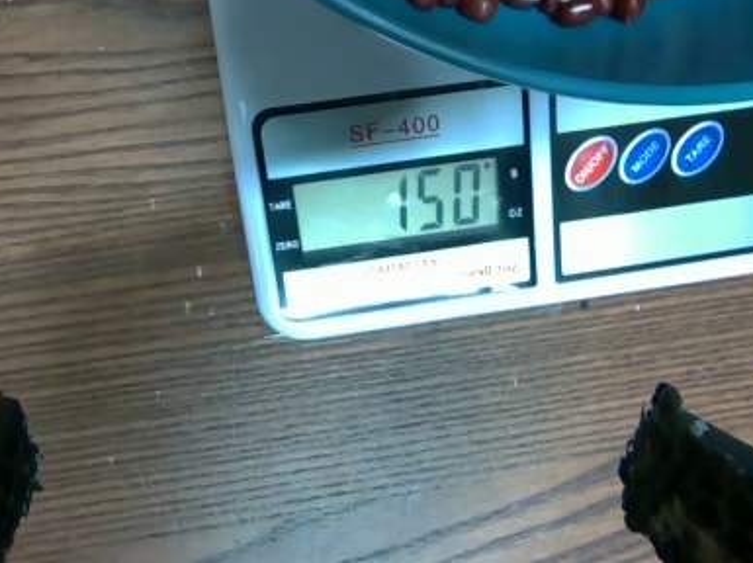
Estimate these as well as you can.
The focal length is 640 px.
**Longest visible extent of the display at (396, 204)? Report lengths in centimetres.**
Estimated 5.2 cm.

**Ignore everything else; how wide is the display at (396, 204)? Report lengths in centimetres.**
roughly 1.8 cm

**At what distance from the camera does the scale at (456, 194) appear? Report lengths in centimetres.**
About 16.3 cm from the camera.

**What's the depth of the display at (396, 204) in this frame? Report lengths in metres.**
I'd estimate 0.162 m.

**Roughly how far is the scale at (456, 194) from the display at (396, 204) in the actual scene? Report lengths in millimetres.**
Best guess: 16 mm.

